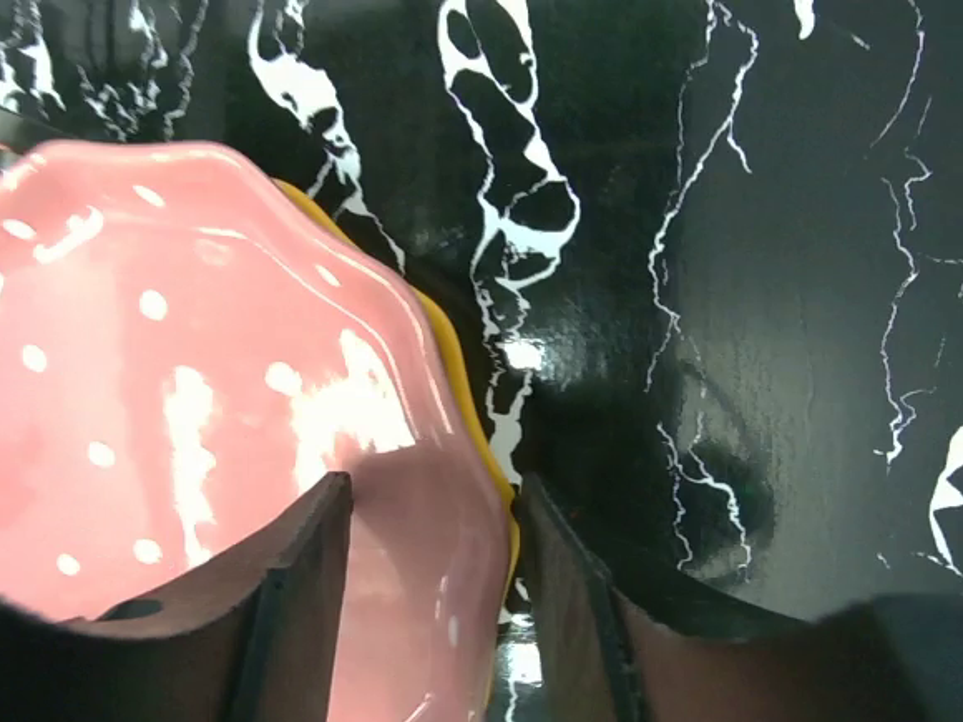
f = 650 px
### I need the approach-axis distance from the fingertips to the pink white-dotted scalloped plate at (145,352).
0.035 m

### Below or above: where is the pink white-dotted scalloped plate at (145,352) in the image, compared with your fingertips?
above

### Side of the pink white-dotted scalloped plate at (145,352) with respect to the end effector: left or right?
left

